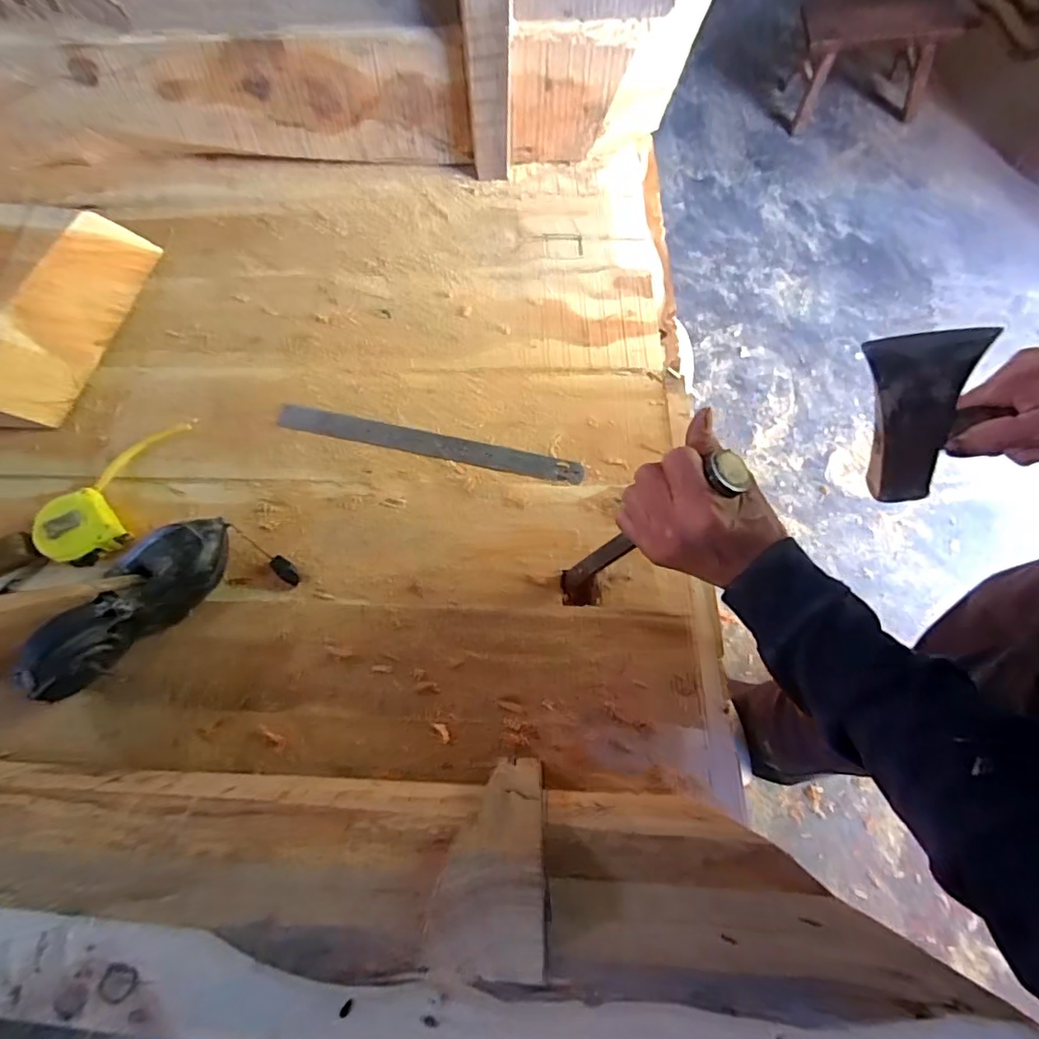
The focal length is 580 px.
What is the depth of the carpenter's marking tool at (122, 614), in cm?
50.9
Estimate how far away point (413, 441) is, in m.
0.600
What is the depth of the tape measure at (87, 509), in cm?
56.4
